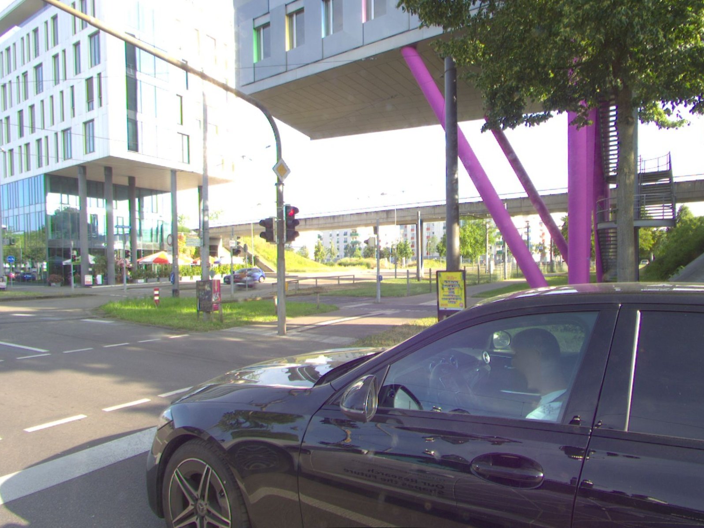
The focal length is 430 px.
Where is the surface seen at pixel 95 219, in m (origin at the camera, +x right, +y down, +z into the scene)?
(-27.40, -4.58, 48.02)

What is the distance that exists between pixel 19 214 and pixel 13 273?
30.0ft

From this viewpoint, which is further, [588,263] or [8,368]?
[588,263]

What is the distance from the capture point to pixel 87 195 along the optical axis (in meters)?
41.3

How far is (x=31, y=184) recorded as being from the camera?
152 feet

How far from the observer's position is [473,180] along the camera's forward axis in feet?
64.8

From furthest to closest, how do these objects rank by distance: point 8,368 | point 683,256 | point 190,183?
1. point 190,183
2. point 683,256
3. point 8,368

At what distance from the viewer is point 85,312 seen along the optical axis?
15.8 meters

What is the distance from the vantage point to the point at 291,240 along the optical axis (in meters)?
10.3

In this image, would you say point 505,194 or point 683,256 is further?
point 505,194

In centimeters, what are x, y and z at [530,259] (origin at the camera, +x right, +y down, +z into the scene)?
(777, -20, 1832)

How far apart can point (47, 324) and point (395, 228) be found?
114 ft

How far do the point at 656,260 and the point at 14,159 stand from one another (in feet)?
207

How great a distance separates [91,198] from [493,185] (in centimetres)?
4427

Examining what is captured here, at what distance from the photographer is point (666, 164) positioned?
2405cm

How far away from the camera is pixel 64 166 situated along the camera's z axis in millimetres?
42302

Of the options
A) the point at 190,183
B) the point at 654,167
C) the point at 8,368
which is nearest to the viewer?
the point at 8,368

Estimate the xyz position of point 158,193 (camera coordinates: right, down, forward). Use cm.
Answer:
(-2338, -817, 5395)

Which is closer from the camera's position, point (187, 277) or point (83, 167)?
point (83, 167)

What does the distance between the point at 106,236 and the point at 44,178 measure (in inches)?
299

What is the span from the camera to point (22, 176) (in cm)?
4760

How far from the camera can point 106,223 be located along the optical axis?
48792mm

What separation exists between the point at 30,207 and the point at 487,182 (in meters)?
47.6
